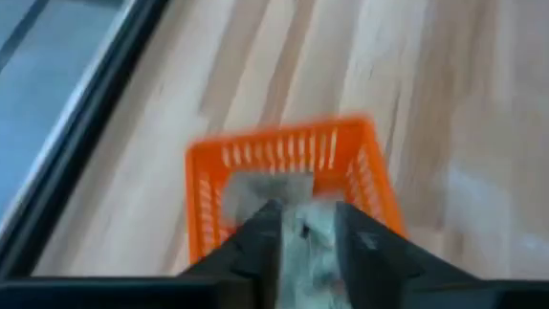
Q1. The pale scrap near (309, 272) and the bin near (279, 150): distance?
A1. About 7.6 cm.

Q2. Depth of the bin near (279, 150) from the viewer?
A2. About 19.8 cm.

Q3. Which is the more faraway one, the pale scrap near (309, 272) or point (286, 179)?
A3. Point (286, 179).

Q4. Give the depth of point (397, 275) relative to the camera.
A4. About 6.0 cm.

